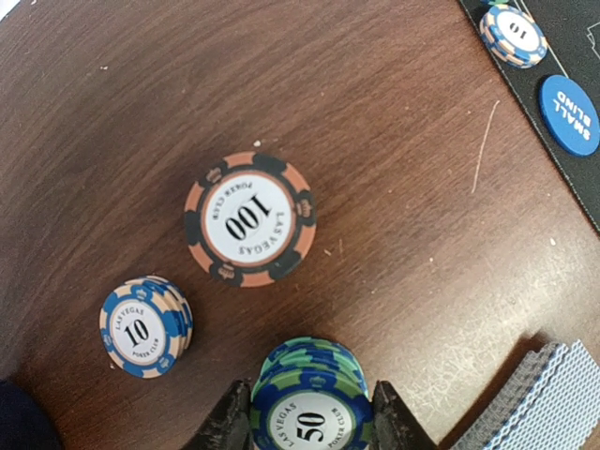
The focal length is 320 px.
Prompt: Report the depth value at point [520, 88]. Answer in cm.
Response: 13.0 cm

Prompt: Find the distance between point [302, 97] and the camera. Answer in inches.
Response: 5.3 in

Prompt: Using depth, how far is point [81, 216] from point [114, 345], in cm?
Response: 7.0 cm

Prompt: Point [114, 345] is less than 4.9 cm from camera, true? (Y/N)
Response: N

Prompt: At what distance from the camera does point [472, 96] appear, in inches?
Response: 5.2 in

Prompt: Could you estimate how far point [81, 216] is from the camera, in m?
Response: 0.133 m

